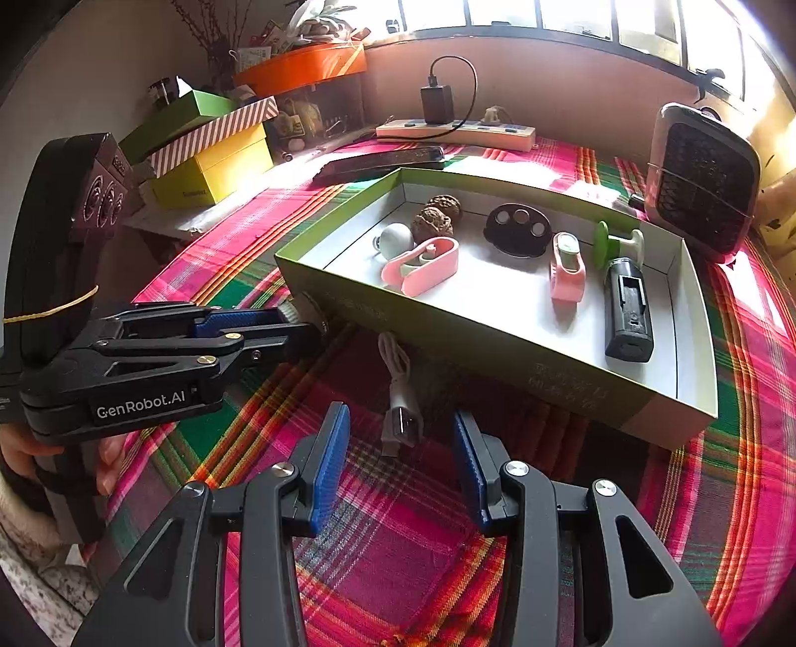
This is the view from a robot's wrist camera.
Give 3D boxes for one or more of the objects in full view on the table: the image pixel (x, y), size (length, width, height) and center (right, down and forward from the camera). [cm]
- white USB cable: [403, 423], [5.8, 1.7, 1.7], [0.1, 2.8, 13.3] cm

